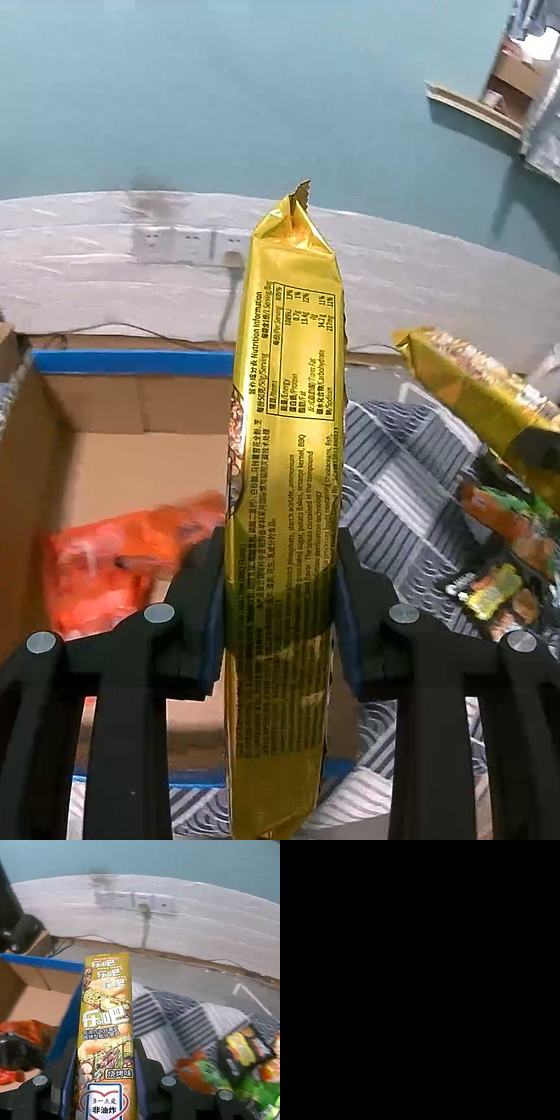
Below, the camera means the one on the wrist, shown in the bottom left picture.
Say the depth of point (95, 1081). 8.7 cm
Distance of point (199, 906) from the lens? 69.5 cm
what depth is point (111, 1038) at 10.5 cm
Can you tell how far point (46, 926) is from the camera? 98.7 cm
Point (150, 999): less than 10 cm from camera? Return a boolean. false
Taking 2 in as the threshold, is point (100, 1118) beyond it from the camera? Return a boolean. true
